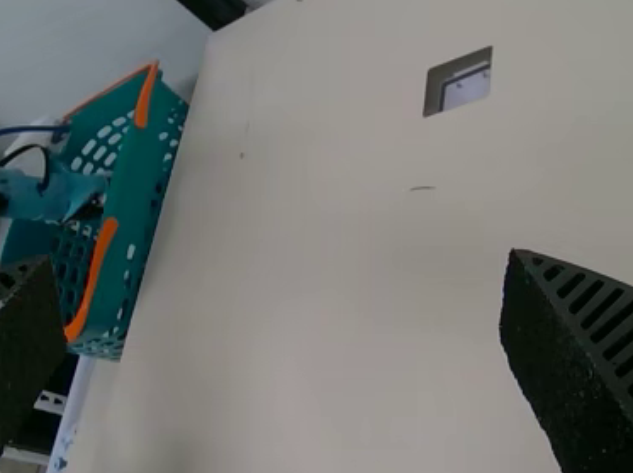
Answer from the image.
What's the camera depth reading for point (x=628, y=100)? Point (x=628, y=100) is at a depth of 0.452 m.
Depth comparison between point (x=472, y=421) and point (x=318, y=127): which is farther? In terms of distance to the camera, between point (x=472, y=421) and point (x=318, y=127) the larger belongs to point (x=318, y=127).
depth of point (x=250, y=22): Judging by eye, point (x=250, y=22) is 0.846 m from the camera.
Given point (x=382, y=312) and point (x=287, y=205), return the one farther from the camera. Of point (x=382, y=312) and point (x=287, y=205), the one with the larger depth is point (x=287, y=205).
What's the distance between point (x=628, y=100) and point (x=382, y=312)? Straight-line distance, point (x=628, y=100) to point (x=382, y=312): 0.228 m.
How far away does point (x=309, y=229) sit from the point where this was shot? The distance from the camera to point (x=309, y=229) is 0.614 m.
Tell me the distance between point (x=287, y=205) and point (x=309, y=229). The distance separating point (x=287, y=205) and point (x=309, y=229) is roughly 0.048 m.
